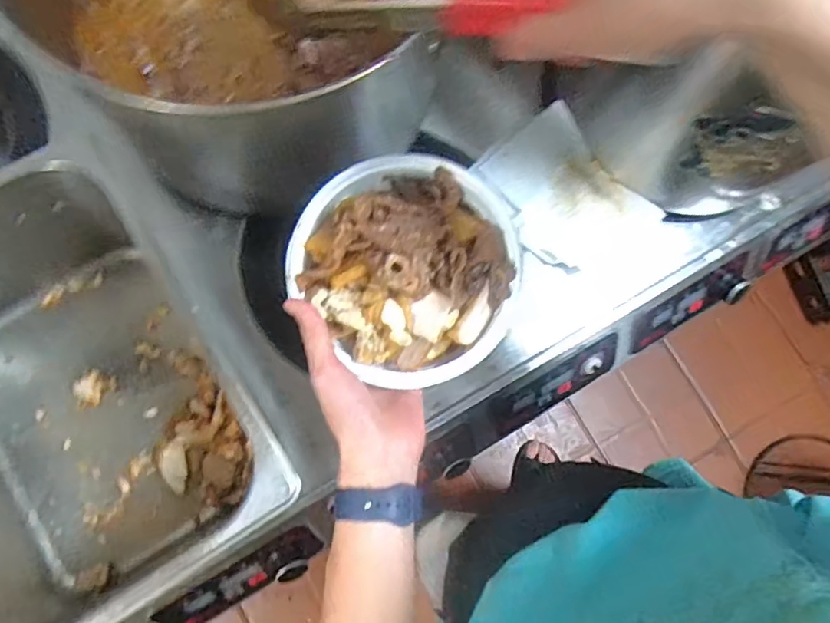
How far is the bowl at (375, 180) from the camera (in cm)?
43.7
